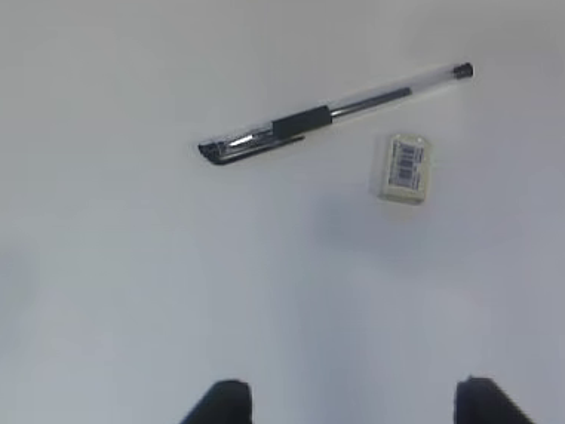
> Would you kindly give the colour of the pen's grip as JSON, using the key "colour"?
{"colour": "black"}
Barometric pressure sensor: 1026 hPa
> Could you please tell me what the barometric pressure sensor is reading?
1026 hPa
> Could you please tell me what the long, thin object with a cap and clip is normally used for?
Writing with ink
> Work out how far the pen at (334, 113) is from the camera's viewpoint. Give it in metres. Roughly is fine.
I'd say 0.38 meters.
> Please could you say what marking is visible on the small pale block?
A printed barcode
